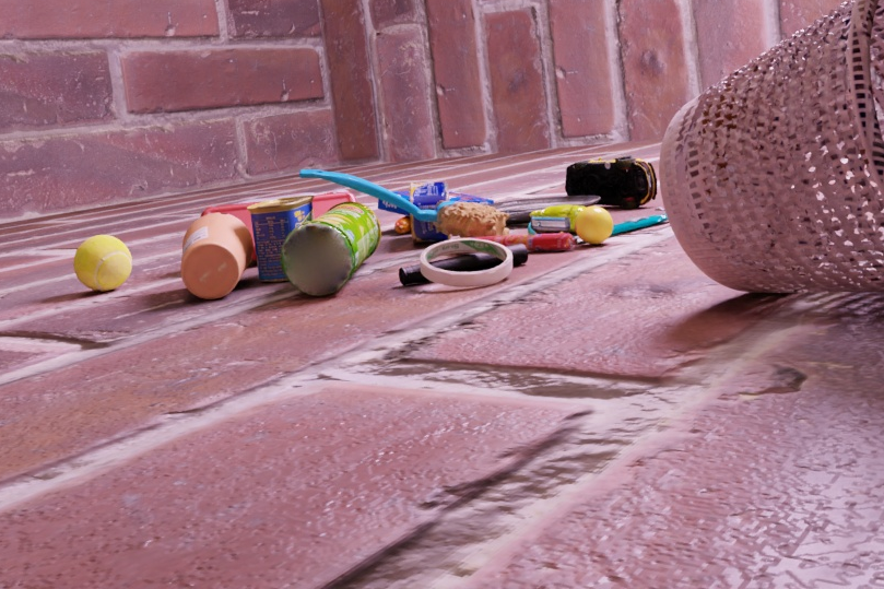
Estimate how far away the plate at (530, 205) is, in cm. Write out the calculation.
Edge pixels: (503, 211), (599, 198)
Physical size ~ 13.2 cm
Size in pixels = sqrt((599 - 503)**2 + (211 - 198)**2) = 97 px
Focal length ~ 1000 px
Depth = focal length * physical size / size in pixels = 1000 * 13.2 / 97 = 136.1 cm
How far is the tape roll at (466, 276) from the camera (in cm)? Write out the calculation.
Edge pixels: (419, 263), (513, 263)
Physical size ~ 8.7 cm
Size in pixels = 513 - 419 = 94 px
Depth = focal length * physical size / size in pixels = 1000 * 8.7 / 94 = 92.6 cm
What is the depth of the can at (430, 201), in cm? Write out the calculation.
Edge pixels: (427, 182), (432, 242)
Physical size ~ 7.6 cm
Size in pixels = sqrt((432 - 427)**2 + (242 - 182)**2) = 60 px
Depth = focal length * physical size / size in pixels = 1000 * 7.6 / 60 = 126.7 cm
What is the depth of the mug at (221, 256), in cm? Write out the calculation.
Edge pixels: (217, 212), (217, 299)
Physical size ~ 9.1 cm
Size in pixels = 299 - 212 = 87 px
Depth = focal length * physical size / size in pixels = 1000 * 9.1 / 87 = 104.6 cm
